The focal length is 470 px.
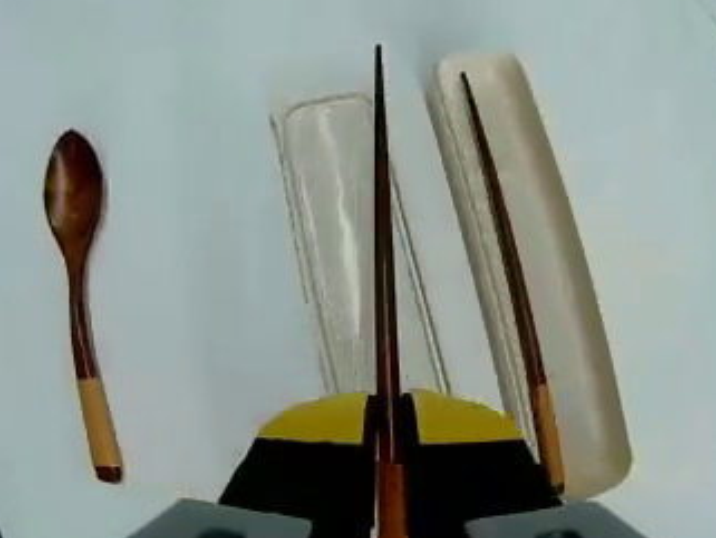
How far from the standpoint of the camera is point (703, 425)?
0.723 feet

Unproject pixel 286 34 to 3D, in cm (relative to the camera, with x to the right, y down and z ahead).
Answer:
(-4.4, -13.8, 25.4)

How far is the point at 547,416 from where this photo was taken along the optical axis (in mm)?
208

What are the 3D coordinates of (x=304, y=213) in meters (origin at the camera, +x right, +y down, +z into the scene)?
(-0.027, -0.028, 0.234)

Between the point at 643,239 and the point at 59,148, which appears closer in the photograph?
the point at 59,148

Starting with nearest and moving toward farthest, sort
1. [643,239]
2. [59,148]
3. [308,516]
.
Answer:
[308,516] < [59,148] < [643,239]

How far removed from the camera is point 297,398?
21.8cm

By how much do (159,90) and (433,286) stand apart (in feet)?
0.62

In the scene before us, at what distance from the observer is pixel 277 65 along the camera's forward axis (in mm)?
250

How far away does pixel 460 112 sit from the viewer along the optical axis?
233 mm

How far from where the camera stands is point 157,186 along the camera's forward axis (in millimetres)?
233

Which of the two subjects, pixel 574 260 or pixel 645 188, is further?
pixel 645 188

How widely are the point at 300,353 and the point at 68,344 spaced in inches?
4.93

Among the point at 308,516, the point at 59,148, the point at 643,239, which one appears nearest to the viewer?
the point at 308,516

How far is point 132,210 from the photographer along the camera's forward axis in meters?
0.23

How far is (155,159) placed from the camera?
0.24 meters

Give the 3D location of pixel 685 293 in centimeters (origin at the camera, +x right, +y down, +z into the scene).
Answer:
(19.4, 2.4, 23.4)

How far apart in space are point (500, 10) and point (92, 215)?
10.99 inches

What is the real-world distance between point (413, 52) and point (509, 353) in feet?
0.58

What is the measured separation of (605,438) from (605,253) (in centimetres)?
10.2

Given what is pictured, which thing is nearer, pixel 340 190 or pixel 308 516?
pixel 308 516

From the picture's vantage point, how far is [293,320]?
22.4cm

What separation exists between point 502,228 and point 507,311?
4.1cm
